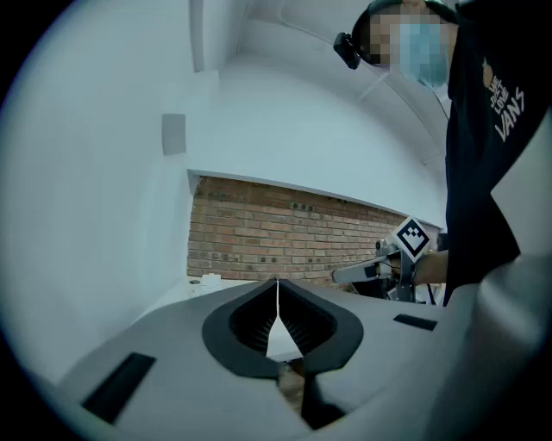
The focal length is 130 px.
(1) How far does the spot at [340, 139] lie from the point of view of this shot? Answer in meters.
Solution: It's roughly 1.055 meters from the lens.
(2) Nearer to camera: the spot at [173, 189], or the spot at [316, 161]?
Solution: Closer: the spot at [173, 189]
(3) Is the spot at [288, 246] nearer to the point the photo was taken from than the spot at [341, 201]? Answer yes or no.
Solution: yes
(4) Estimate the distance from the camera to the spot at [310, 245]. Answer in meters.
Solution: Looks like 1.008 meters.
